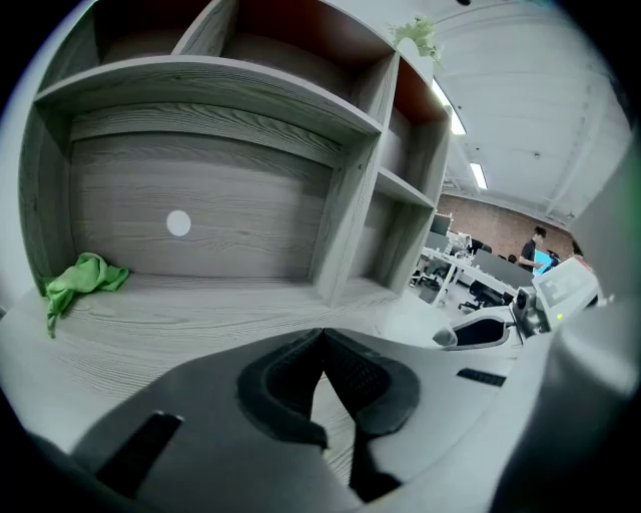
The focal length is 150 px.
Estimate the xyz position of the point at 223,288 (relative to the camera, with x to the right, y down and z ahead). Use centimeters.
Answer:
(-19.3, 6.2, 26.7)

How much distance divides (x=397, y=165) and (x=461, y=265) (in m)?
2.045

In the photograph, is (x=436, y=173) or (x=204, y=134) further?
(x=436, y=173)

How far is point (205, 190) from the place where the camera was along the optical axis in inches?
8.76

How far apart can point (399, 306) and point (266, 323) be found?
0.324 metres

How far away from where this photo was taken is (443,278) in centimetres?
251.1

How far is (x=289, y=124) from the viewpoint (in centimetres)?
22.3

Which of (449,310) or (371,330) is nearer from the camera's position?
(371,330)

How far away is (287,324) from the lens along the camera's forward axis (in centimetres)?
23.0

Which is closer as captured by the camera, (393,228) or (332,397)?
(332,397)

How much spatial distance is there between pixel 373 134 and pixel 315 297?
0.330 m

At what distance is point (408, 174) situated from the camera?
401 millimetres

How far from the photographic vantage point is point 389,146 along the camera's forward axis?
0.353 m

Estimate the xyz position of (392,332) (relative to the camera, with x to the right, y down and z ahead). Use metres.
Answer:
(0.138, 0.147, 0.262)

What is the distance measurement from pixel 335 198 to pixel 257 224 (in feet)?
0.553

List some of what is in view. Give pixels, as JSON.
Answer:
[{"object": "shelf wall", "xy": [48, 210]}]

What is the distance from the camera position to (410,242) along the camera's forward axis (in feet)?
1.331

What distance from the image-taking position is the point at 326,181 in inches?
12.60
